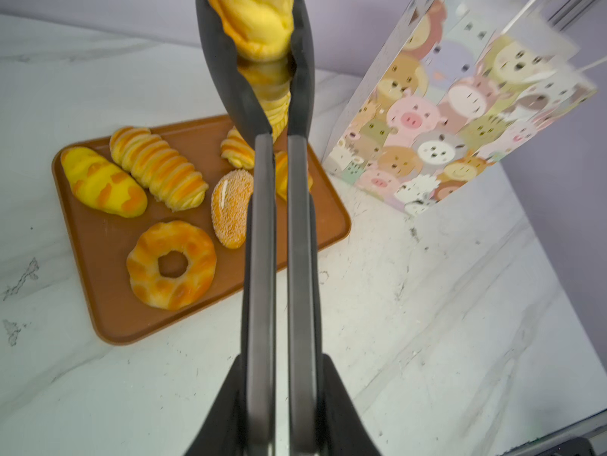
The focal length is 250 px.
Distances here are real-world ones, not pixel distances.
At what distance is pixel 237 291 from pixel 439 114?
334 mm

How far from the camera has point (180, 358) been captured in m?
0.298

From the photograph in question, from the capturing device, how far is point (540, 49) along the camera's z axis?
0.303 meters

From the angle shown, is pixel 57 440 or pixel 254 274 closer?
pixel 254 274

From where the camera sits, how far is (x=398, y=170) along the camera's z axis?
0.430 metres

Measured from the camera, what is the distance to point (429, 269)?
0.480 metres

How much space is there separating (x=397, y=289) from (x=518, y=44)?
12.62 inches

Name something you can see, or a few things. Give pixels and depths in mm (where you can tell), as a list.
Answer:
- ridged long loaf (159, 169): 325 mm
- ring doughnut (170, 272)

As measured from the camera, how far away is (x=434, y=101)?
0.321 metres

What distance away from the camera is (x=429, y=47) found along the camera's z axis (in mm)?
277

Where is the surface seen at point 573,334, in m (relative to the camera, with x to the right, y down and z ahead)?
(0.521, 0.193, 0.543)

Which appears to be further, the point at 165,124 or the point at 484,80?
the point at 165,124

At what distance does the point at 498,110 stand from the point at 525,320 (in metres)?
0.403

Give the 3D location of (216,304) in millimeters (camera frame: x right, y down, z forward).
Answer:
(-116, 95, 333)

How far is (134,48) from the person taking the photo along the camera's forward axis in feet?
1.430

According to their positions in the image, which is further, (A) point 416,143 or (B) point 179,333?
(A) point 416,143

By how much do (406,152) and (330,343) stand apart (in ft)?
0.932

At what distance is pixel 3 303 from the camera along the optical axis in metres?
0.257
